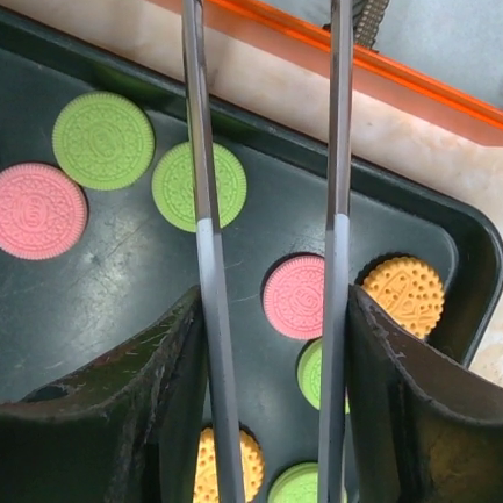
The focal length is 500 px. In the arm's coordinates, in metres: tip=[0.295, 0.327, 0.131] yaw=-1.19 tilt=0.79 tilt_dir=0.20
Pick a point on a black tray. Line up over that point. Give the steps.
Black tray: at (91, 282)
Spot straight below the gripper: (243, 247)
Gap right in the picture ≈ -0.074 m
Gap up in the picture ≈ -0.016 m
Picture right, in the arm's axes = (cos(yaw), sin(yaw)) = (cos(-1.19), sin(-1.19)) = (0.372, -0.928)
Picture up, in the arm's axes = (-sin(yaw), cos(yaw)) = (0.928, 0.372)
Move = gap right * picture right + gap up * picture up = -0.074 * (0.372, -0.928) + (-0.016) * (0.928, 0.372) = (-0.042, 0.063) m
Target = tip + move = (0.295, 0.327) + (-0.042, 0.063) = (0.253, 0.390) m
Distance to move = sqrt((-0.042)^2 + 0.063^2) = 0.076 m
Lined up already (within 0.02 m)? 0.076 >= 0.02, so no
